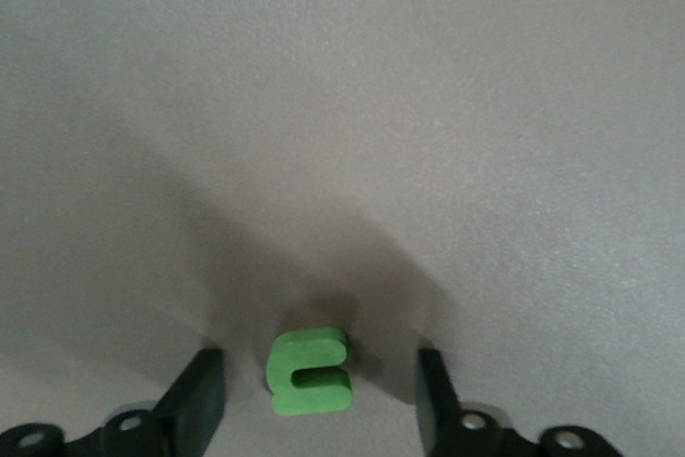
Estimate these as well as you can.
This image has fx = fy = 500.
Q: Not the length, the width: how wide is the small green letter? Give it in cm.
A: about 2 cm
